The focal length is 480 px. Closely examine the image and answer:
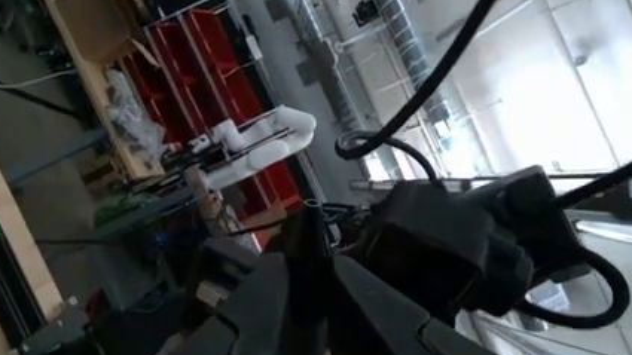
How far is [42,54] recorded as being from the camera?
3550 mm

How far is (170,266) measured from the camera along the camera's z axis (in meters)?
3.080

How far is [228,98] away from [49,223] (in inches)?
82.46

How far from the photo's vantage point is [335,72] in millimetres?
4746

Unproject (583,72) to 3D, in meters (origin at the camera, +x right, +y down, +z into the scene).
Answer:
(1.585, -0.627, 3.060)

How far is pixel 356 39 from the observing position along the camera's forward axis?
4680 millimetres

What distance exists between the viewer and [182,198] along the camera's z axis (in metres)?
2.236

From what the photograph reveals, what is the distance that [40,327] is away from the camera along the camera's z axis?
62.0 cm

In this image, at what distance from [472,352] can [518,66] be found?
12.303 ft

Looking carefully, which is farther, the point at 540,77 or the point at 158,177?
the point at 540,77

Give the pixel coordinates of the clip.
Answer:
(299, 318)

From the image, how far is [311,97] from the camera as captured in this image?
4725 mm

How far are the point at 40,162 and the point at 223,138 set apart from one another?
3.082 feet

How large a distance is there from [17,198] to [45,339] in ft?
7.159

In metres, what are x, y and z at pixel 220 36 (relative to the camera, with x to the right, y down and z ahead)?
(-0.886, -1.300, 4.418)

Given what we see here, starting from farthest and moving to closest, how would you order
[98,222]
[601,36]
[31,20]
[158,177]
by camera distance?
[31,20], [98,222], [601,36], [158,177]

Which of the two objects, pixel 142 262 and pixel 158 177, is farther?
pixel 142 262

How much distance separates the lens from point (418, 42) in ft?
13.234
